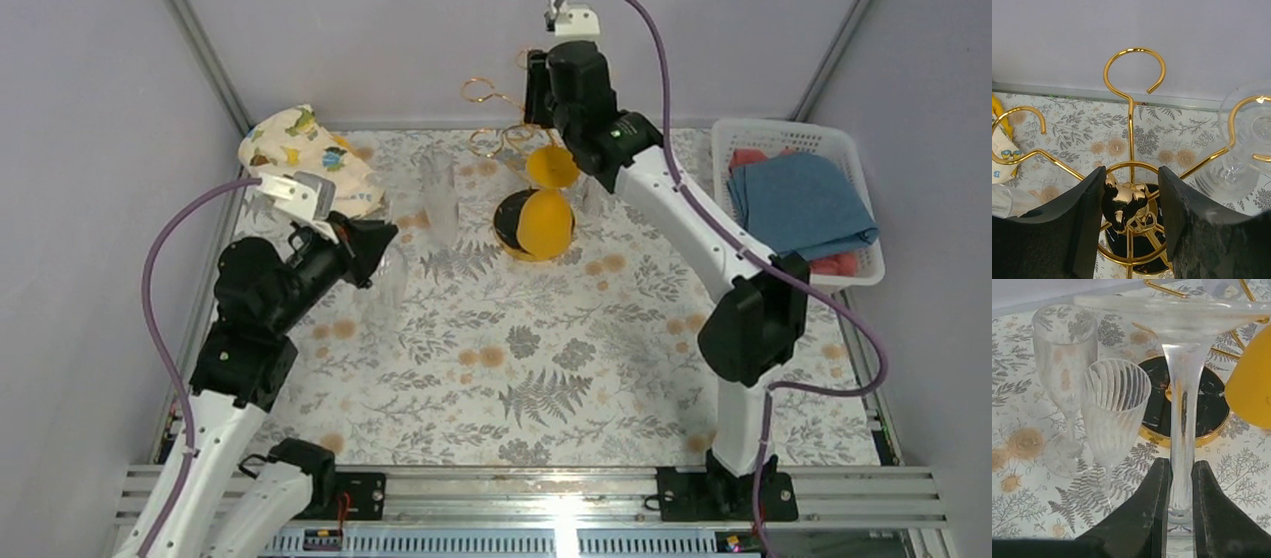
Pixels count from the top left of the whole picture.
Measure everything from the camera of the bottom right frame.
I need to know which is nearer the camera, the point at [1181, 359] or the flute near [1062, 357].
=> Between the flute near [1062, 357] and the point at [1181, 359], the nearer to the camera turns out to be the point at [1181, 359].
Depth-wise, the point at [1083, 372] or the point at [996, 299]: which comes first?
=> In this photo, of the point at [1083, 372] and the point at [996, 299], the one closer to the camera is the point at [1083, 372].
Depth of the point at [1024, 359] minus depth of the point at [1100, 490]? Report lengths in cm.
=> From the camera, the point at [1024, 359] is more distant than the point at [1100, 490] by 11.2 cm.
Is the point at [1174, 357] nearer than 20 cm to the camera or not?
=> yes
